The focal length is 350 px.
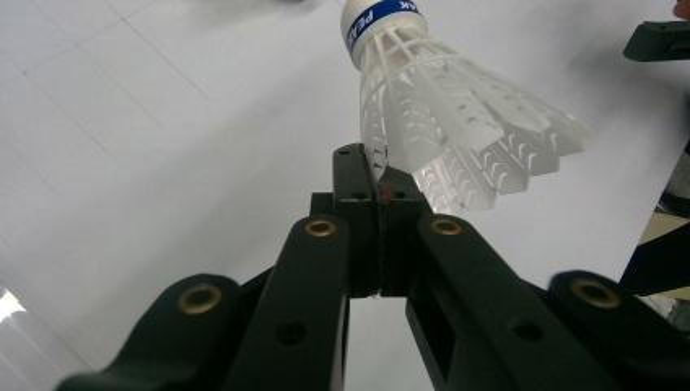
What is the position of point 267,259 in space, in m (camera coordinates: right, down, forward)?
(-0.042, 0.034, 0.190)

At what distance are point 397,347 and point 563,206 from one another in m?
0.155

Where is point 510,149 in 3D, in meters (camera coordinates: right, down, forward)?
(0.045, -0.013, 0.097)

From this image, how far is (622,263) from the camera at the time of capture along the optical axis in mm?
243

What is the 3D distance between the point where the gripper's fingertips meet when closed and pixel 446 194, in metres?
0.027

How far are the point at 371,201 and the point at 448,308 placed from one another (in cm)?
3.4

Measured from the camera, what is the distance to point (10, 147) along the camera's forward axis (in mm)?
178

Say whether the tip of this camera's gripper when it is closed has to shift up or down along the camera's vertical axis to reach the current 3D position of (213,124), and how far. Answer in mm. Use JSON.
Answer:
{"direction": "up", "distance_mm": 37}

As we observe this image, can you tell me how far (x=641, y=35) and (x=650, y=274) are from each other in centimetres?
33.3

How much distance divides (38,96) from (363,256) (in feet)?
0.684

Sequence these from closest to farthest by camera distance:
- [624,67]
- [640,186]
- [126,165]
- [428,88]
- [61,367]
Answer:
[428,88]
[61,367]
[126,165]
[640,186]
[624,67]

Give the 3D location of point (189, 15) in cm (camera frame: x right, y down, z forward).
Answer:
(-10.0, -11.5, 22.4)

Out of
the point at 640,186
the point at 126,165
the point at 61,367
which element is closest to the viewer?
the point at 61,367

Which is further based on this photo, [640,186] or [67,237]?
[640,186]

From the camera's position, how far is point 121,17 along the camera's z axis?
0.699 feet

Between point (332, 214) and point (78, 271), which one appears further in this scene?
point (78, 271)

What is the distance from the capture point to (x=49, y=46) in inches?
7.80

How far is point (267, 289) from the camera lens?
2.43 inches

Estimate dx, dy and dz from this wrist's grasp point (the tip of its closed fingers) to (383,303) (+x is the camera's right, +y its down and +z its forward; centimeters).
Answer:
(1.6, 6.5, 8.9)

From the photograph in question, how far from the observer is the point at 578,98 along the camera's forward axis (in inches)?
10.98

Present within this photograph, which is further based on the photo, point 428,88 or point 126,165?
point 126,165

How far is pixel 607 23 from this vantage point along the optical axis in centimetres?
31.3

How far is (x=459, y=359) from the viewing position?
0.061 m

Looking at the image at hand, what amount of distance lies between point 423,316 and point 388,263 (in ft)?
0.050

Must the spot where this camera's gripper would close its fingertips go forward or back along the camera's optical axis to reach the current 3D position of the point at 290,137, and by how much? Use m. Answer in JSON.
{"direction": "forward", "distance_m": 0.107}

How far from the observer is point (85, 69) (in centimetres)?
19.9

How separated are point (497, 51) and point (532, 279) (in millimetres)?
174
